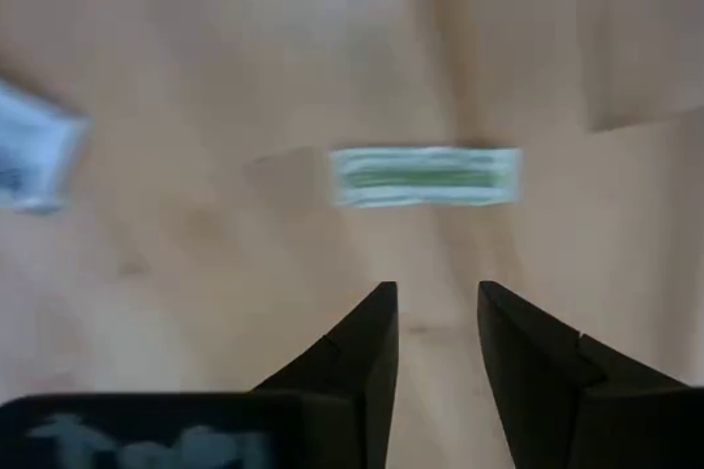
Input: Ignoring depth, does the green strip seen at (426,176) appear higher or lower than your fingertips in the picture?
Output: Higher.
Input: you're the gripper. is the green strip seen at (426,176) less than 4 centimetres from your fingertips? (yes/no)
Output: No.
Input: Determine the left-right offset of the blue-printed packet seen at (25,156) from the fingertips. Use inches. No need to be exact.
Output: Left: 6 inches.
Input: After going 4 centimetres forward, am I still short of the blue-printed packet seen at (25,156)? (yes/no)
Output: Yes.
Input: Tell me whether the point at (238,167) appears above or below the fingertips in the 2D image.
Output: Above.
